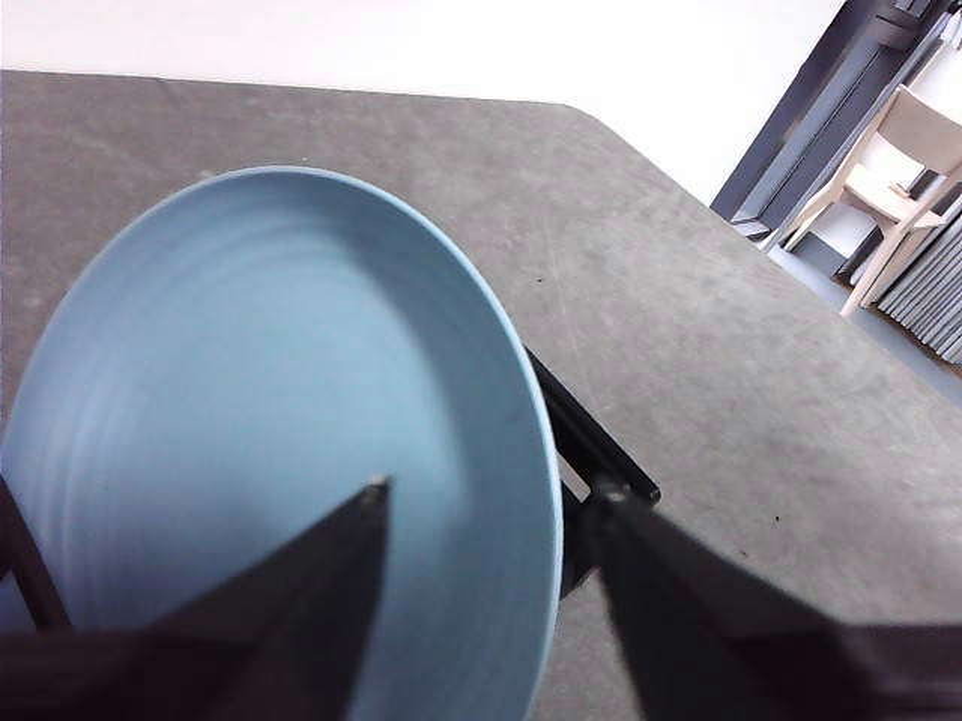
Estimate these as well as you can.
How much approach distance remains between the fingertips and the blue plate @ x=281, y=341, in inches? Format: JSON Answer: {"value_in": 3.1}
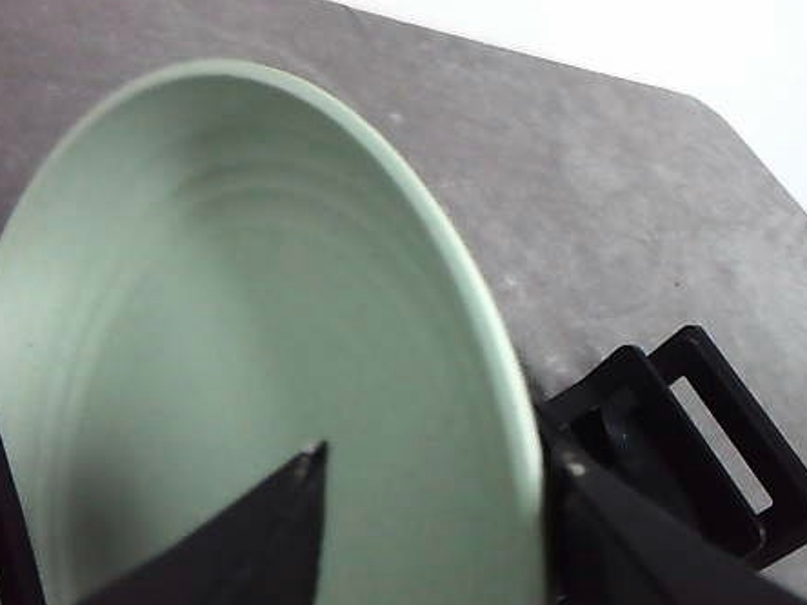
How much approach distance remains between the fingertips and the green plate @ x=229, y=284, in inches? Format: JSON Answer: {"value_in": 2.9}
